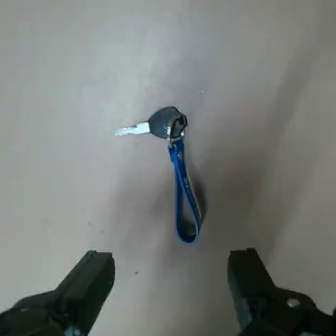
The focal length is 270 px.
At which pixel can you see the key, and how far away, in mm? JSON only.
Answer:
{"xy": [166, 127], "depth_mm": 241}

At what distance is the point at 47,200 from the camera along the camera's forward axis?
264mm

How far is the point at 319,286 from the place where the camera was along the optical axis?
0.28 m

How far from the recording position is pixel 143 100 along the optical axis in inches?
9.60

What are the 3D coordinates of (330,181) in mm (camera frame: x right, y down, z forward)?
(160, 13, 254)

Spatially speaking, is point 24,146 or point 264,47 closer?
point 264,47

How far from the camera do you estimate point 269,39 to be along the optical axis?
9.07 inches

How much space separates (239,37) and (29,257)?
11.28 inches

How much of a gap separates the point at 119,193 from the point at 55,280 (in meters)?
0.12

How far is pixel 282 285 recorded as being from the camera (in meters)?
0.28

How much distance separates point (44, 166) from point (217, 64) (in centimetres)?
18.2

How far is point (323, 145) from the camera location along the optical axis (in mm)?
247

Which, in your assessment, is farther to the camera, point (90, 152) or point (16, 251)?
point (16, 251)

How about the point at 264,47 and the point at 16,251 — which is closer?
the point at 264,47

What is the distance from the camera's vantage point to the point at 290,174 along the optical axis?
25.3 centimetres

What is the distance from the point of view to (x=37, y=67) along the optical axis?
241 millimetres

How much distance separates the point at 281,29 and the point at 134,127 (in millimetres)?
155

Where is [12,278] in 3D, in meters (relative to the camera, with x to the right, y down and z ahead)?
(-0.156, 0.111, 0.281)
